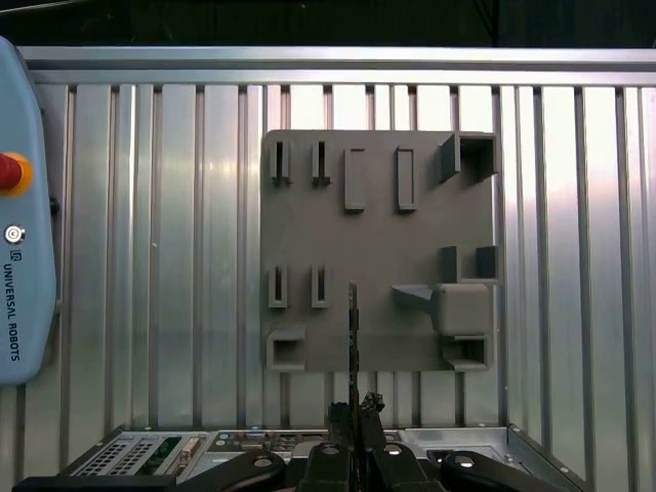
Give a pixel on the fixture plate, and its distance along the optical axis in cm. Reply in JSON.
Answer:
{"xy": [378, 256], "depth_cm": 36.3}

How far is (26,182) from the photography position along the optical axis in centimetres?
32.8

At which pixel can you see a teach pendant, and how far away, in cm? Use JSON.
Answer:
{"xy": [22, 204], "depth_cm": 32.8}

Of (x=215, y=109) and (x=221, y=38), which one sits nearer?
(x=215, y=109)

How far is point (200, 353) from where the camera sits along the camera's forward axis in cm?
36.3

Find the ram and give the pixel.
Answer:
(354, 333)

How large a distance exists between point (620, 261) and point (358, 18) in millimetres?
1080

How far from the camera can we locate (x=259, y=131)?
1.220ft

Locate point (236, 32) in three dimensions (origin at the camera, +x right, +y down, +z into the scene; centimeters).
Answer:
(-26.1, -63.4, 116.6)

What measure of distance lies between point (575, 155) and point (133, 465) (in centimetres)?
45.2

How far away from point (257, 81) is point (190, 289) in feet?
0.66

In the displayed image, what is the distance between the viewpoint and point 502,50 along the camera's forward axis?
1.243 feet

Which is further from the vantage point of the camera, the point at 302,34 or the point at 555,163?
the point at 302,34

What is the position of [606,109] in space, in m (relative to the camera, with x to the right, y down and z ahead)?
(0.264, -0.135, 0.379)

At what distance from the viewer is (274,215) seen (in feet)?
1.19

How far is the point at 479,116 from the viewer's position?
37.6 cm

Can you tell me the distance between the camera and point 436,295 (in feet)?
0.76

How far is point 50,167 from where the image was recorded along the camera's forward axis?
14.31 inches

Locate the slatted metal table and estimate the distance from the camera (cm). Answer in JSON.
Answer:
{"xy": [154, 256], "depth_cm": 36.5}

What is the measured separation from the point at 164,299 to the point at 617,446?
1.413 ft
